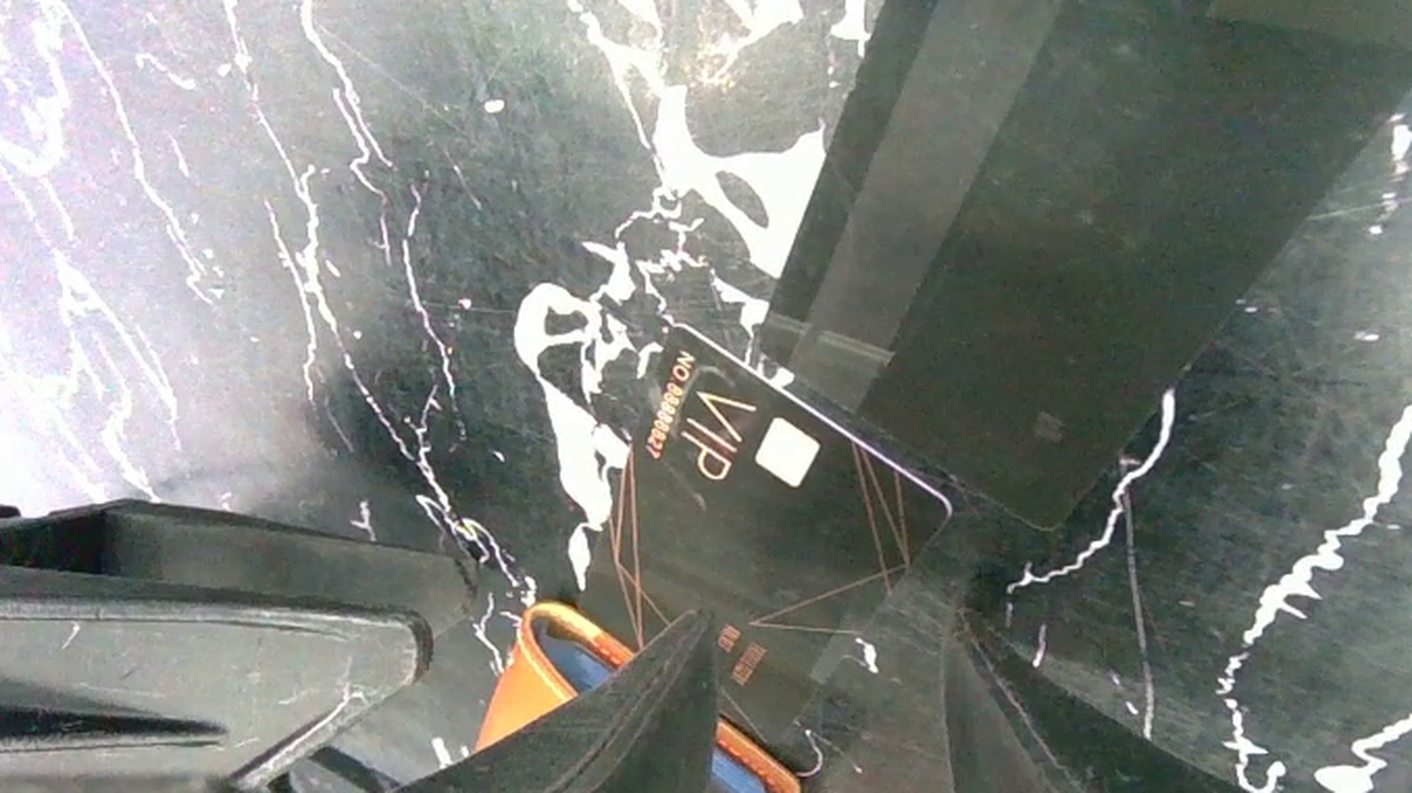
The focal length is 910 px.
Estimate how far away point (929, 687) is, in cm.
16.8
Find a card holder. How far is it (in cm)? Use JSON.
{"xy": [569, 654], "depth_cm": 19.7}
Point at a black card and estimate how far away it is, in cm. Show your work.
Location: (773, 525)
Edges: (625, 469), (864, 623)
Apparent size = sqrt((864 - 625)^2 + (623 - 469)^2) = 284 px
True size ≈ 5.3 cm
Depth = focal length * true size / apparent size = 910 * 5.3 / 284 = 17.0 cm
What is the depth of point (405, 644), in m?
0.15
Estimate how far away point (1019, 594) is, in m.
0.15
